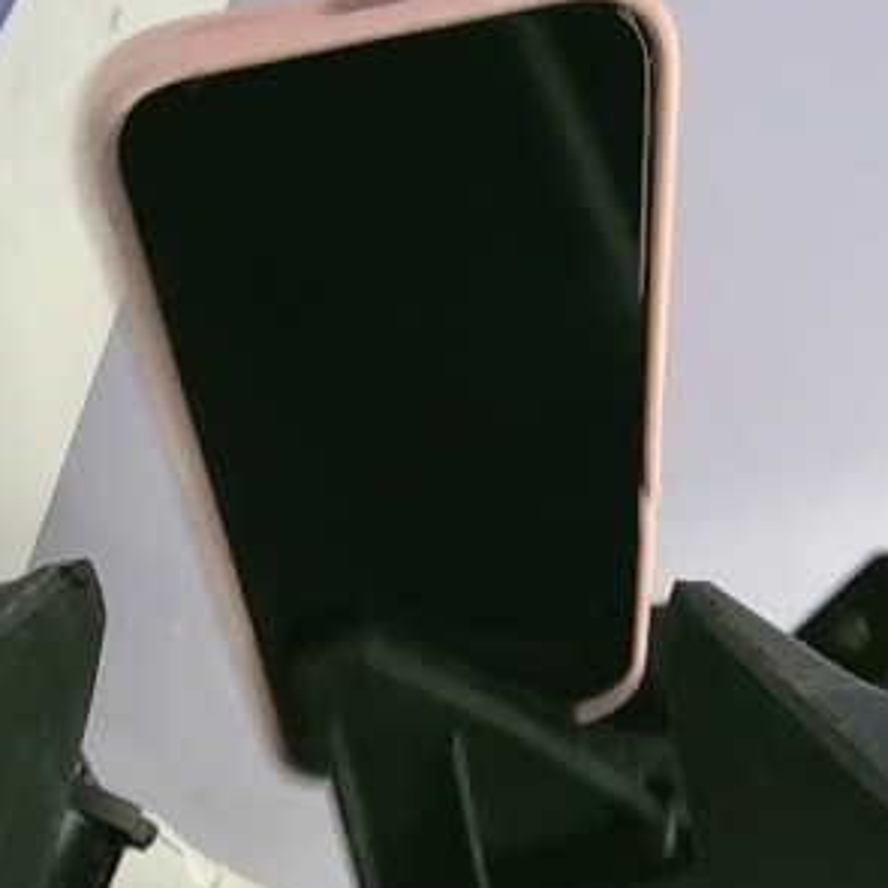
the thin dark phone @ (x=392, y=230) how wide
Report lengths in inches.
2.7 inches
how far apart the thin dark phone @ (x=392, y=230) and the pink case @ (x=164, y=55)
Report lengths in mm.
36 millimeters
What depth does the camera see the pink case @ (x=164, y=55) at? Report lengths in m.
0.136 meters
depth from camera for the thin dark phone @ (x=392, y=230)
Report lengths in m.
0.155 meters
